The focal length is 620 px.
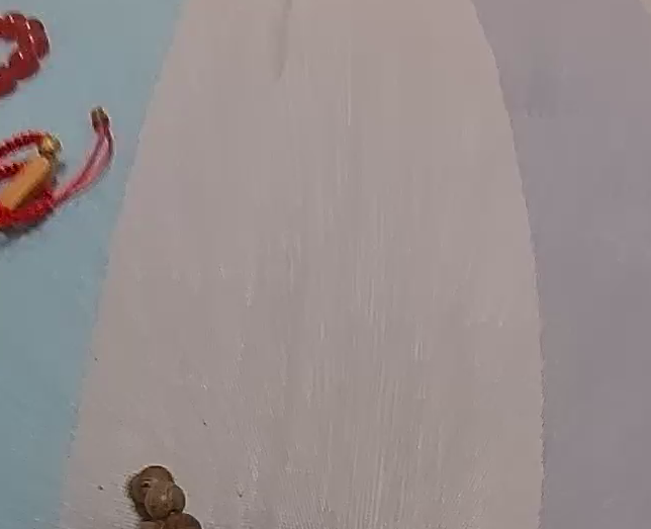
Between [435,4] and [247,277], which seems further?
[435,4]

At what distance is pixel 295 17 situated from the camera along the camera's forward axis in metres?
0.28

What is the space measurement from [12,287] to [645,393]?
0.745 feet

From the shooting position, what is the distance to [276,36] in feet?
0.90

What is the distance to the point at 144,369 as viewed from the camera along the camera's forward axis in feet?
0.59

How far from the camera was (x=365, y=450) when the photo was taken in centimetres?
17.8

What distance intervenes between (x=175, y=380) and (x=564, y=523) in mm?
132

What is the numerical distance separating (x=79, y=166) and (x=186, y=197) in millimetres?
44

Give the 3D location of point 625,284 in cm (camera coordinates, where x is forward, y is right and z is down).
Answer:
(23.0, 12.1, 0.2)

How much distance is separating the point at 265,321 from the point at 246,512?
60mm

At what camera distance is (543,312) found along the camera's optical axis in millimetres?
214

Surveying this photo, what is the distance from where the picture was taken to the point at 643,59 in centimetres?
33.4

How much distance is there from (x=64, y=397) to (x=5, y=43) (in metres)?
0.18

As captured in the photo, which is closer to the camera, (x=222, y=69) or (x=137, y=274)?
(x=137, y=274)

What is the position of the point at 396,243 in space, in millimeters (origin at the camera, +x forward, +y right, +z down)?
(218, 25, -8)

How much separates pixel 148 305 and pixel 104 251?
26 mm

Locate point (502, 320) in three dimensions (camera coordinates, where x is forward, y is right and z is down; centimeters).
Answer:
(21.0, 6.2, 1.7)

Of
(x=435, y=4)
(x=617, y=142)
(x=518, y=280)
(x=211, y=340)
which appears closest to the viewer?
(x=211, y=340)

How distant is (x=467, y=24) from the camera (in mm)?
307

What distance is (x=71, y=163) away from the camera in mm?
218

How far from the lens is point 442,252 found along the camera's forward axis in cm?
22.0

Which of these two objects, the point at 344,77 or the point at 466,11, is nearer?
the point at 344,77

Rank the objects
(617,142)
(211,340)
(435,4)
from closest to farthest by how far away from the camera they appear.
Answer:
1. (211,340)
2. (617,142)
3. (435,4)
